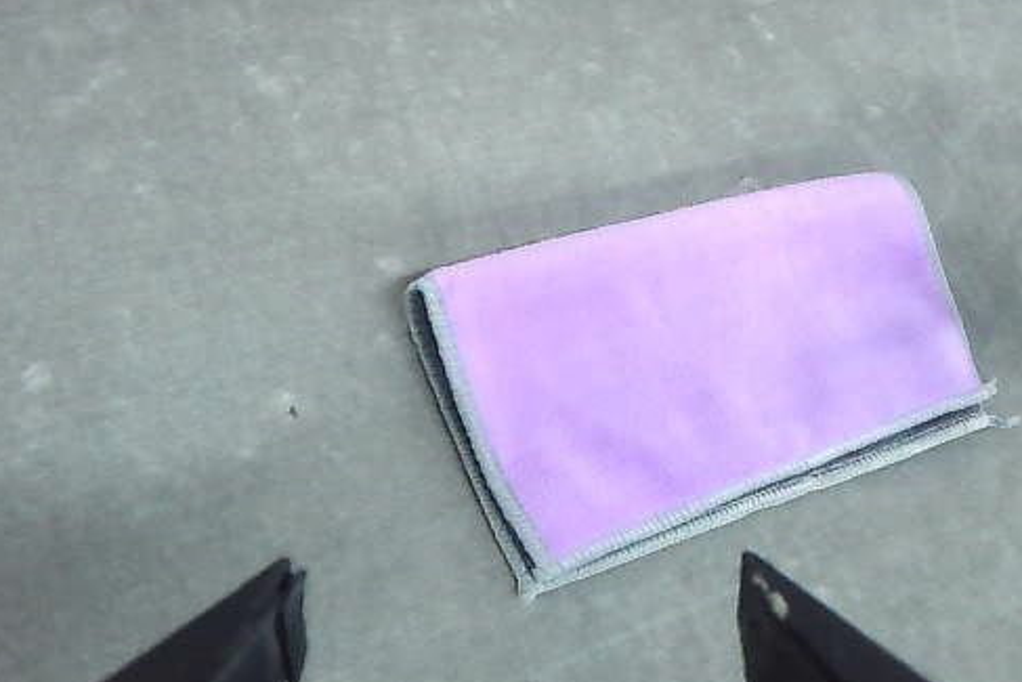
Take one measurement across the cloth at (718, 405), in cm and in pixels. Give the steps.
True size ≈ 12.3 cm
Endpoints: (649, 217), (757, 508)
Size in pixels = √((757 - 649)² + (508 - 217)²) = 310 px
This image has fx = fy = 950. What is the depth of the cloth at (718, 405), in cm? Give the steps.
Depth = focal length × true size / size in pixels = 950 × 12.3 / 310 = 37.7 cm
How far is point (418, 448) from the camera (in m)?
0.337
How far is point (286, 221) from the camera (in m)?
0.358
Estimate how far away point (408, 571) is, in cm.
31.8
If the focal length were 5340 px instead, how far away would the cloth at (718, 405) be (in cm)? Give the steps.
Depth = focal length × true size / size in pixels = 5340 × 12.3 / 310 = 211.9 cm
